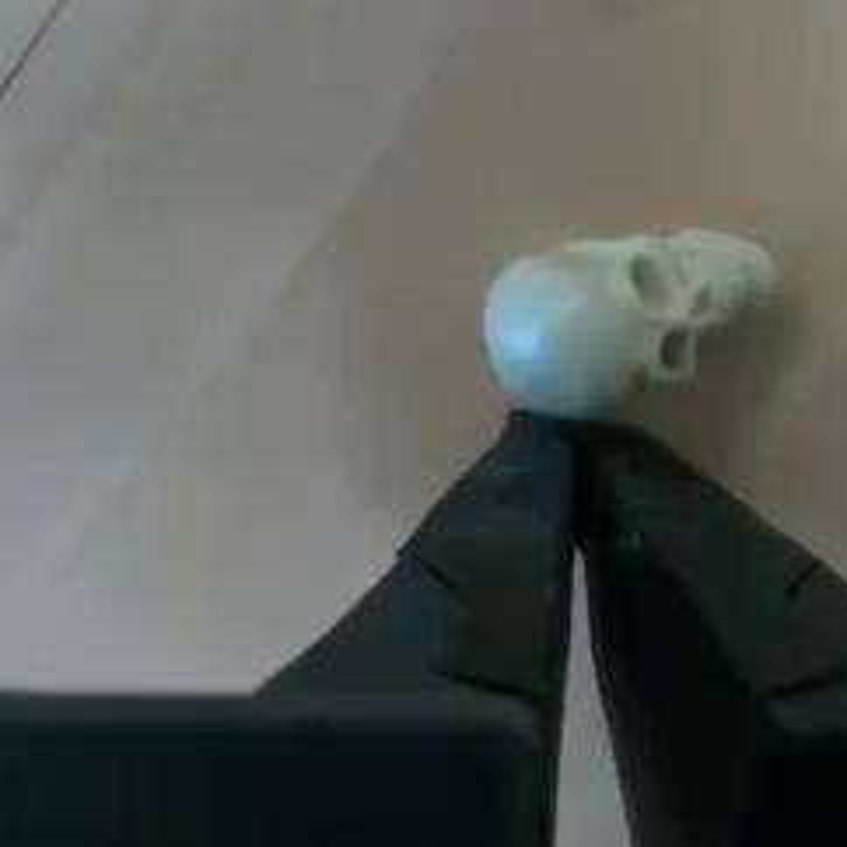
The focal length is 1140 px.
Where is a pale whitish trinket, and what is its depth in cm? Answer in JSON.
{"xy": [603, 306], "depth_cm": 9.1}
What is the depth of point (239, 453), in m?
0.11
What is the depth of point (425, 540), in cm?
7.7
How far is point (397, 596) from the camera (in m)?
0.07
